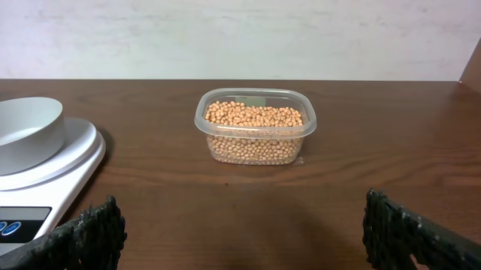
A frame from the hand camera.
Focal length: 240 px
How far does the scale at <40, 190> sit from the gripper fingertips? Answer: 29.2 centimeters from the fingertips.
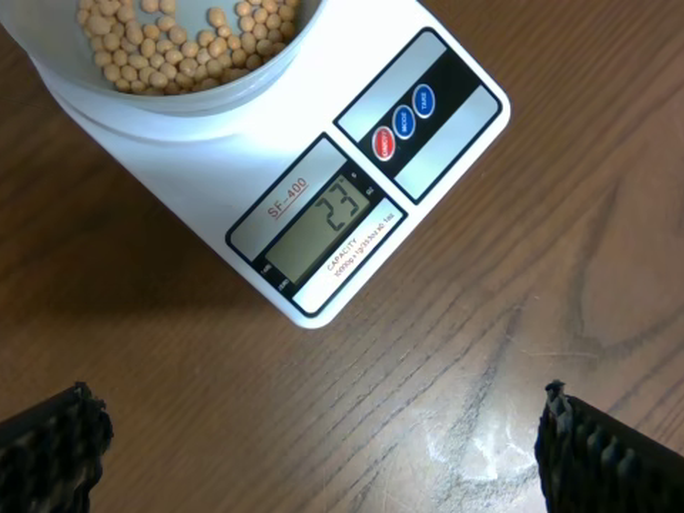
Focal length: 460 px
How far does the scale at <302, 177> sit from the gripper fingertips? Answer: 13.7 centimeters from the fingertips.
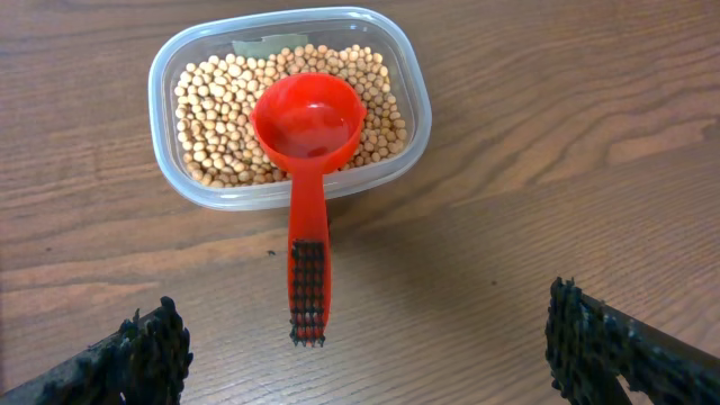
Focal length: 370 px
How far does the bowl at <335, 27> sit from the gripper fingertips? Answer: 20.5 centimeters from the fingertips.
